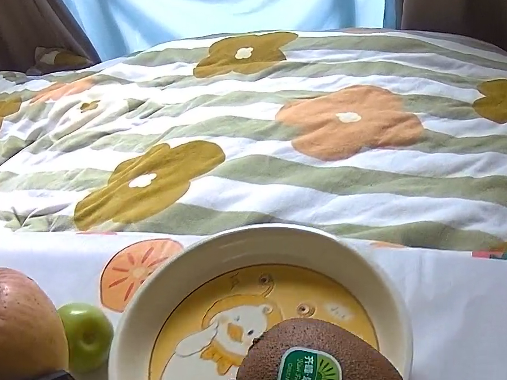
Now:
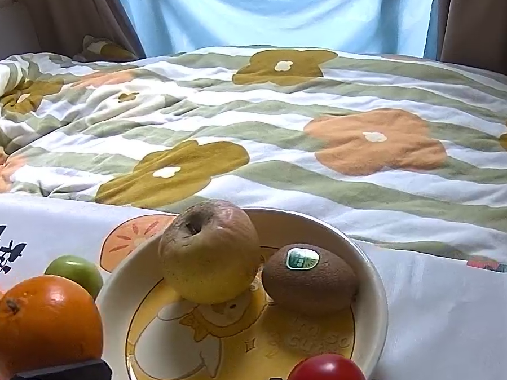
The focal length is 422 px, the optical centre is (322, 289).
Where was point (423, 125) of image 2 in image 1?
[395, 99]
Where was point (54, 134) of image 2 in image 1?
[20, 155]
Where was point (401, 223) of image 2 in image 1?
[389, 205]
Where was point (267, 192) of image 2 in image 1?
[250, 189]
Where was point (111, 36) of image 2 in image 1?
[63, 44]
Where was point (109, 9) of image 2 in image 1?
[57, 17]
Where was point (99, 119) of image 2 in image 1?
[64, 133]
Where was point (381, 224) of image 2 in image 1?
[369, 208]
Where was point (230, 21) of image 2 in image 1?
[183, 13]
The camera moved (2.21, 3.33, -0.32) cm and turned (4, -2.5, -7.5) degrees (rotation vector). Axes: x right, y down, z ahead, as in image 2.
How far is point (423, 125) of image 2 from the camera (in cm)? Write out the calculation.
Same point in image 1: (395, 99)
Lens distortion: too large to triangulate
Depth ≈ 84.4 cm
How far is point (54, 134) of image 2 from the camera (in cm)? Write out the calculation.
Same point in image 1: (20, 155)
Lens distortion: too large to triangulate
Depth ≈ 94.5 cm
